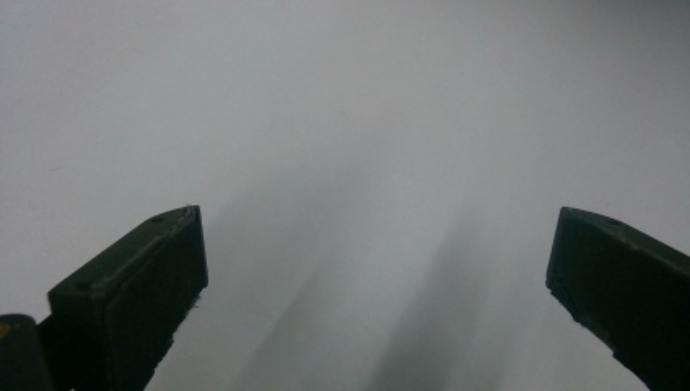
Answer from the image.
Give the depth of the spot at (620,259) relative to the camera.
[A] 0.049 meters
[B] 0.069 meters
[B]

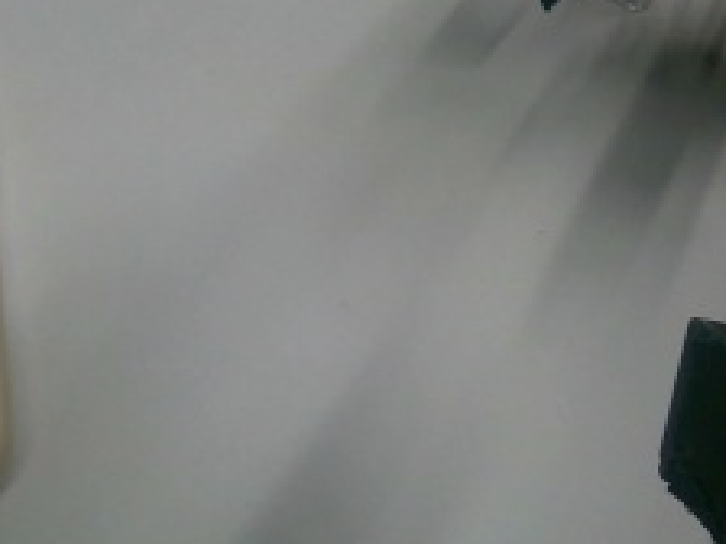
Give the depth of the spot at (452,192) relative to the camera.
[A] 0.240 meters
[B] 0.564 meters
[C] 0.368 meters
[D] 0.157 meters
[A]

